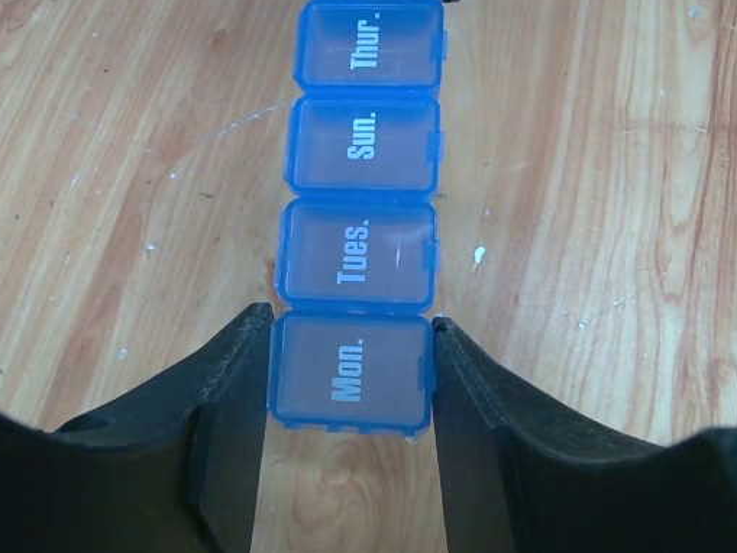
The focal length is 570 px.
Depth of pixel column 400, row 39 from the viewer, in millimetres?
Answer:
Approximately 147 millimetres
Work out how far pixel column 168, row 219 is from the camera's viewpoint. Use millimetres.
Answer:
Approximately 210 millimetres
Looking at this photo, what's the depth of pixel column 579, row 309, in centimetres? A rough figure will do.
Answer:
Approximately 19 centimetres
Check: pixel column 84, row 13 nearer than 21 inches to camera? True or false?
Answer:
True
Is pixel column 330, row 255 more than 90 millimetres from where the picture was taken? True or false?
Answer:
True
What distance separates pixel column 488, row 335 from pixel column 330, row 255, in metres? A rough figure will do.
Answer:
Approximately 0.07 metres
